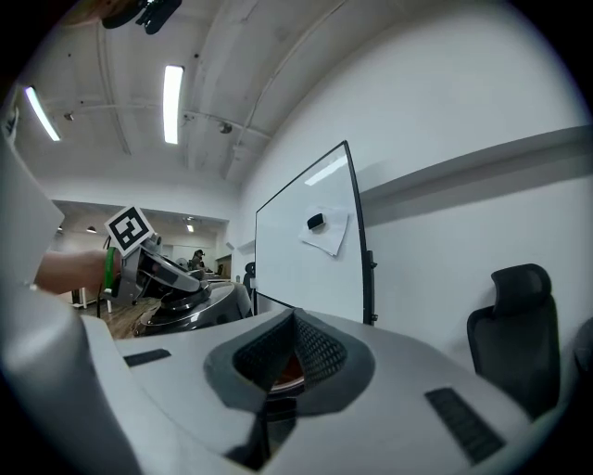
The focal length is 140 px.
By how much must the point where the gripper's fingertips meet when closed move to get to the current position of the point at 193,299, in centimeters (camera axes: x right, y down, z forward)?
(-17.4, 5.1, 9.6)

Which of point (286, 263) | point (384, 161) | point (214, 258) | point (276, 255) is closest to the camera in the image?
point (384, 161)

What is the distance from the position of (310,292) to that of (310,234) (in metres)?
0.320

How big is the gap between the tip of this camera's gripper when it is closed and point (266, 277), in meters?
1.145

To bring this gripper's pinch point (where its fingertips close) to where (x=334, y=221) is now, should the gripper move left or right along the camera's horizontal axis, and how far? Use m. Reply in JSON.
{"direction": "right", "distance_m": 0.188}

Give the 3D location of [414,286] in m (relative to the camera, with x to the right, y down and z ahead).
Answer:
(0.587, 0.230, 0.554)

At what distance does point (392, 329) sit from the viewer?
598mm

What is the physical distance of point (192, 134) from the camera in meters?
1.678

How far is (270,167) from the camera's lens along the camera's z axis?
1.785 m

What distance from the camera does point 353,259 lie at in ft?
1.798

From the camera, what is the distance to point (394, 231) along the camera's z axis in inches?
26.42

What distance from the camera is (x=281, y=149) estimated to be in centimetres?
158.1

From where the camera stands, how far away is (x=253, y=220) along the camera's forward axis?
2089 mm

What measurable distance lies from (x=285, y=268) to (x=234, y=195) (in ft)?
8.959

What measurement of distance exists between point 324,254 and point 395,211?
46.6 centimetres

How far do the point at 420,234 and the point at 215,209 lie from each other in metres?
3.234

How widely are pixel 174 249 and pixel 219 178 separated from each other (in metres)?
2.731

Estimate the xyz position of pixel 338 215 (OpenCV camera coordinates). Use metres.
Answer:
(0.195, -0.112, 0.624)

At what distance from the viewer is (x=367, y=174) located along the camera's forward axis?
26.27 inches

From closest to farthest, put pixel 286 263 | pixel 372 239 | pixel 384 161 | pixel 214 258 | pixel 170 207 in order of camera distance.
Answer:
pixel 384 161
pixel 372 239
pixel 286 263
pixel 170 207
pixel 214 258

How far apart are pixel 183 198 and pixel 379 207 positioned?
3.270 m

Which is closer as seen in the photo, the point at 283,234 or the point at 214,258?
the point at 283,234

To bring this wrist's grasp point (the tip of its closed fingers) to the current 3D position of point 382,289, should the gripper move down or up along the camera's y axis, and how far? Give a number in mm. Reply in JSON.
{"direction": "down", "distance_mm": 227}

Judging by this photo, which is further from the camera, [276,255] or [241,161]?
[241,161]

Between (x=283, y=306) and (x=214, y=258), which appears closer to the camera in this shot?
(x=283, y=306)

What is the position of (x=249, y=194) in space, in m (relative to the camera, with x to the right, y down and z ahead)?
(-0.844, -0.826, 2.395)

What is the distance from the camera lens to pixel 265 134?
181.0cm
